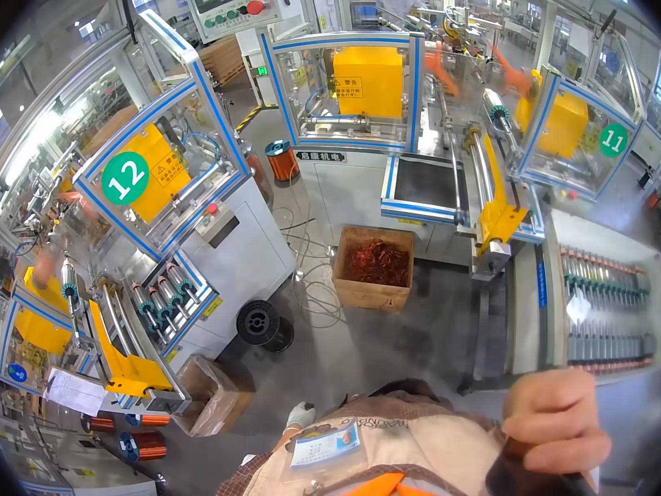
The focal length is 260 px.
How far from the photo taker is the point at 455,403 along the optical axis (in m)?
1.101

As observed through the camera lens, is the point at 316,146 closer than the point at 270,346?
Yes

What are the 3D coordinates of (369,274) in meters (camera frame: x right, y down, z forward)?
(0.198, 0.133, 1.270)

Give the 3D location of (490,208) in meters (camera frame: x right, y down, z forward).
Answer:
(0.358, -0.092, 0.486)

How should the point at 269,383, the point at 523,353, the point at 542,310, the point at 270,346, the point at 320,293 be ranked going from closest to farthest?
1. the point at 542,310
2. the point at 523,353
3. the point at 269,383
4. the point at 270,346
5. the point at 320,293

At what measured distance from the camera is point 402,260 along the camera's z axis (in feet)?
4.341

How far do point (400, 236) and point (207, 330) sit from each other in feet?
3.524

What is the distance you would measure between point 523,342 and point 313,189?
1.110 meters

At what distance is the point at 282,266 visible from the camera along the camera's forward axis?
1.419 meters

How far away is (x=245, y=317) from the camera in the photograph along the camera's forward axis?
121.2cm

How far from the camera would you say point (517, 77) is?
605 millimetres

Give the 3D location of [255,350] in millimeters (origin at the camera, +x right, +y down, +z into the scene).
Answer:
(-447, 606, 1380)

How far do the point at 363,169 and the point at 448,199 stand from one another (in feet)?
1.155

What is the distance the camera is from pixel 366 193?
107.6 centimetres

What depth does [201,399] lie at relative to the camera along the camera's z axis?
1.132 m

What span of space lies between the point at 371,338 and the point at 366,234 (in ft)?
1.842

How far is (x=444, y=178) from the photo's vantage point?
0.797 metres

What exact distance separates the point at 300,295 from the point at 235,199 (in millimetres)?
828

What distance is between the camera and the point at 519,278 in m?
0.855

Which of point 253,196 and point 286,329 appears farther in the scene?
point 286,329

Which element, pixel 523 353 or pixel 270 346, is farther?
pixel 270 346

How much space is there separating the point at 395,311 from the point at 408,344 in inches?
8.17

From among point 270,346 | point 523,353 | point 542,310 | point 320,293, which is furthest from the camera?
point 320,293
